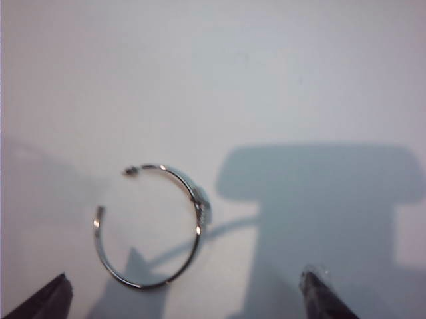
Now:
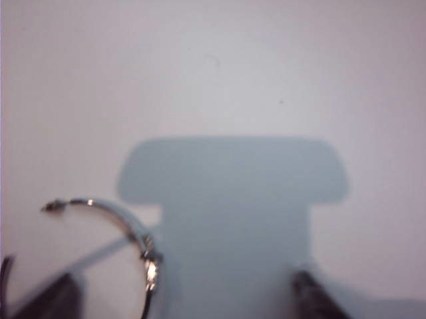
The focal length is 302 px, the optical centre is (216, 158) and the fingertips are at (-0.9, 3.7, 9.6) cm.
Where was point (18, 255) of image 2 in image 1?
[108, 206]
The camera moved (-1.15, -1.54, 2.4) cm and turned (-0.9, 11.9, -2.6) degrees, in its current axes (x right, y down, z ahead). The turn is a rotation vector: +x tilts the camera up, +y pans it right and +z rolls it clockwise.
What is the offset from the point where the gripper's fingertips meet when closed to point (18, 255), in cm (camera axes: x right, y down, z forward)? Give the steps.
In image 1: (108, 206)
Lens distortion: small
Without the rotation = (108, 206) rotated by (0.9, -11.9, 2.6) degrees = (28, 199)
Parallax in y = 199 - 255 = -56 px
Pixels from centre = 199 - 158 = 41 px
Depth = (focal length · move down - pixels from centre · move ahead) / parallax = (302 · (-1.54) - 41 · 2.4) / (-56) = (-465.08 - 98.4) / (-56) = -563.48 / (-56) = 10.1 cm
Right of the camera = (x - centre x) · depth / focal length = (18 - 216) · 10.1 / 302 = -6.6 cm
Down from the camera = (y - centre y) · depth / focal length = (255 - 158) · 10.1 / 302 = 3.2 cm
Offset = (right, down, depth) - fingertips = (-6.6, 3.2, 10.1) - (-0.9, 3.7, 9.6) = (-5.7, -0.5, 0.5) cm
Would the fingertips close on that exact spot? no
